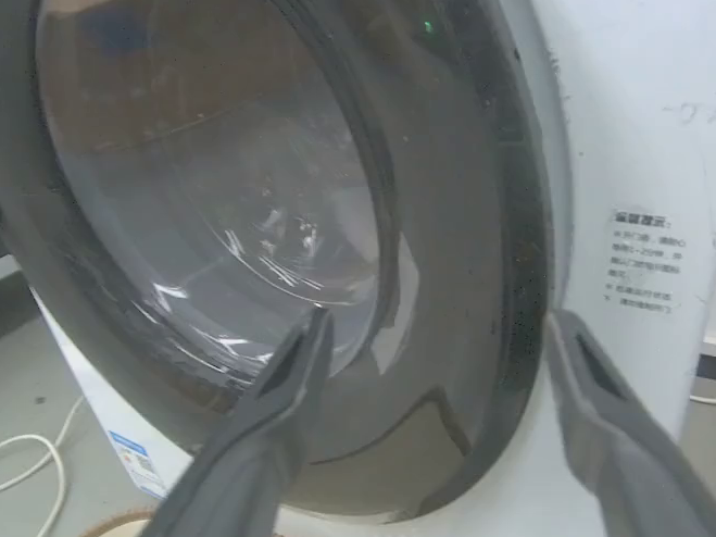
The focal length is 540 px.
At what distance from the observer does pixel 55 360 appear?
1112 mm

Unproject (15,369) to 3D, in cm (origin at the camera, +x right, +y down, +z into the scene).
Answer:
(-66.7, 19.8, 110.8)

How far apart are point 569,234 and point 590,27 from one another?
0.084 metres

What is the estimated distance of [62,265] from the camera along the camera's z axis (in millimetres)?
474

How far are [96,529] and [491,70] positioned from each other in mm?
560

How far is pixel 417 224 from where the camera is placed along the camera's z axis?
22.4cm

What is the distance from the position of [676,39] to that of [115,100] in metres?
0.377

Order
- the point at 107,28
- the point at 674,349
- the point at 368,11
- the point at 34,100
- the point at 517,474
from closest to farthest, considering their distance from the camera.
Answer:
the point at 368,11
the point at 674,349
the point at 517,474
the point at 107,28
the point at 34,100

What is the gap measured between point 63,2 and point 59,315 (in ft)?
0.867

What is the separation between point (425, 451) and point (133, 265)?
1.021ft

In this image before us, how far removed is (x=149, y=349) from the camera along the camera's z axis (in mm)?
464

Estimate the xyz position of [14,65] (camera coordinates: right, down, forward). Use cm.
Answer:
(-24.0, -14.2, 40.6)

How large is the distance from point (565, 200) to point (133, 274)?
1.229ft

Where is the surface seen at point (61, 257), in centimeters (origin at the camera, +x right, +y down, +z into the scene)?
(-24.4, -0.9, 47.2)

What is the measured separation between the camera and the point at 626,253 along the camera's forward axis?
0.219m

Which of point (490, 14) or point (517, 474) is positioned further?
point (517, 474)

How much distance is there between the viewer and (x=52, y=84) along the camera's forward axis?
1.347ft

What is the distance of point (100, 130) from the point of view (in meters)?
0.433

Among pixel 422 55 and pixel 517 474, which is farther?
pixel 517 474

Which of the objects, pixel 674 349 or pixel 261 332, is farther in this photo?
pixel 261 332

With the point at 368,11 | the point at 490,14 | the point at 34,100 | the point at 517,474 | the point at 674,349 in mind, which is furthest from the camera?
the point at 34,100

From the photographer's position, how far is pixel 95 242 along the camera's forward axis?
46.8cm

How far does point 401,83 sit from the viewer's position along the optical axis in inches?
7.84
